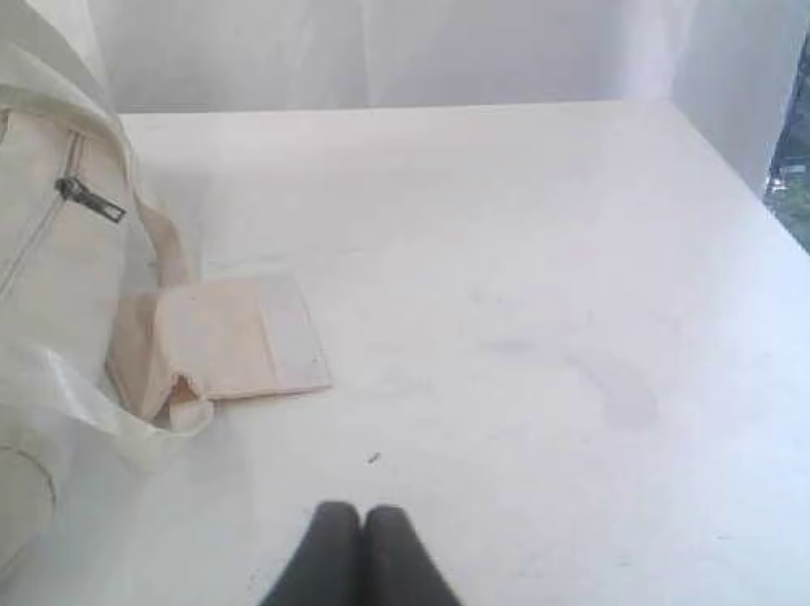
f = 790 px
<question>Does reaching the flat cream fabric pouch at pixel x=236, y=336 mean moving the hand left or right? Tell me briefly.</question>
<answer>Left, that's it.</answer>
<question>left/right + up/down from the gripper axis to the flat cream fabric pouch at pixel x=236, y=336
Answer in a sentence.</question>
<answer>The gripper should go 63 millimeters left and 65 millimeters down.</answer>
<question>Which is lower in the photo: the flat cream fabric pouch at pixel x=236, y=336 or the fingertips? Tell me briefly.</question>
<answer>The fingertips are lower in the photo.</answer>
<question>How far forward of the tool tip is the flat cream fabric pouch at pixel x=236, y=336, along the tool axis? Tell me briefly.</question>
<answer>299 millimeters forward.</answer>
